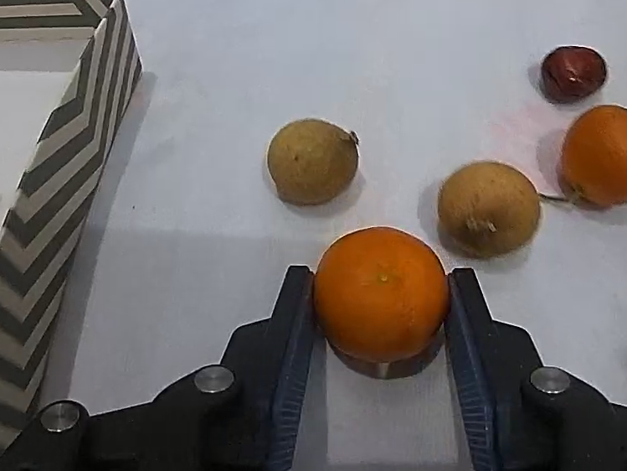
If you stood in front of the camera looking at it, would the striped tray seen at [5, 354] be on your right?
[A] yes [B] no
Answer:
[A] yes
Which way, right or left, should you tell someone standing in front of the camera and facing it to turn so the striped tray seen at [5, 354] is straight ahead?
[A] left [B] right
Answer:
[B] right
